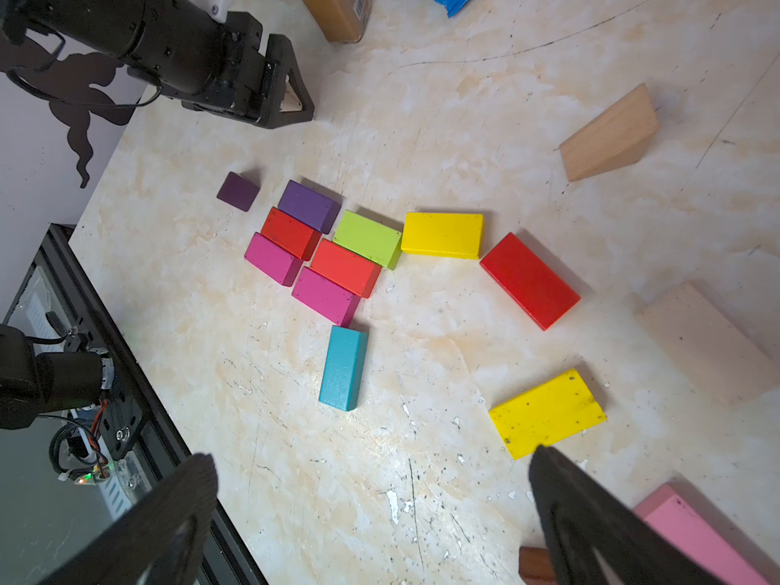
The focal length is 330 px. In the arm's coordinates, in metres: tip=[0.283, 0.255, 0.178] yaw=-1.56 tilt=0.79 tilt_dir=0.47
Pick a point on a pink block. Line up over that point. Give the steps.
Pink block: pixel (316, 291)
Spot straight below the gripper: (465, 406)
Offset right in the picture ≈ -0.123 m
Offset up in the picture ≈ 0.087 m
Picture right, in the arm's axes = (cos(yaw), sin(yaw)) = (cos(-1.56), sin(-1.56)) = (0.011, -1.000)
Picture up, in the arm's axes = (-sin(yaw), cos(yaw)) = (1.000, 0.011)
Move = offset right · picture right + offset up · picture up = -0.123 · (0.011, -1.000) + 0.087 · (1.000, 0.011) = (0.086, 0.124) m
Goal = tip + move = (0.283, 0.255) + (0.086, 0.124) = (0.369, 0.379) m
Length of the move = √(0.086² + 0.124²) = 0.151 m
Lined up to begin with (within 0.02 m)? 0.151 ≥ 0.02, so no
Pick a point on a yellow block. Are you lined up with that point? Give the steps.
Yellow block: pixel (554, 411)
Spot straight below the gripper: (465, 406)
Offset right in the picture ≈ 0.057 m
Offset up in the picture ≈ 0.002 m
Picture right, in the arm's axes = (cos(yaw), sin(yaw)) = (cos(-1.56), sin(-1.56)) = (0.011, -1.000)
Picture up, in the arm's axes = (-sin(yaw), cos(yaw)) = (1.000, 0.011)
Move = offset right · picture right + offset up · picture up = 0.057 · (0.011, -1.000) + 0.002 · (1.000, 0.011) = (0.003, -0.057) m
Goal = tip + move = (0.283, 0.255) + (0.003, -0.057) = (0.286, 0.198) m
Length of the move = √(0.003² + (-0.057)²) = 0.057 m
Lined up (within 0.02 m)? 0.057 ≥ 0.02, so no
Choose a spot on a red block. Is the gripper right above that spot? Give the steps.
Red block: pixel (521, 273)
Spot straight below the gripper: (465, 406)
Offset right in the picture ≈ 0.045 m
Offset up in the picture ≈ 0.086 m
Picture right, in the arm's axes = (cos(yaw), sin(yaw)) = (cos(-1.56), sin(-1.56)) = (0.011, -1.000)
Picture up, in the arm's axes = (-sin(yaw), cos(yaw)) = (1.000, 0.011)
Move = offset right · picture right + offset up · picture up = 0.045 · (0.011, -1.000) + 0.086 · (1.000, 0.011) = (0.086, -0.044) m
Goal = tip + move = (0.283, 0.255) + (0.086, -0.044) = (0.369, 0.211) m
Length of the move = √(0.086² + (-0.044)²) = 0.097 m
Lined up (within 0.02 m)? 0.097 ≥ 0.02, so no
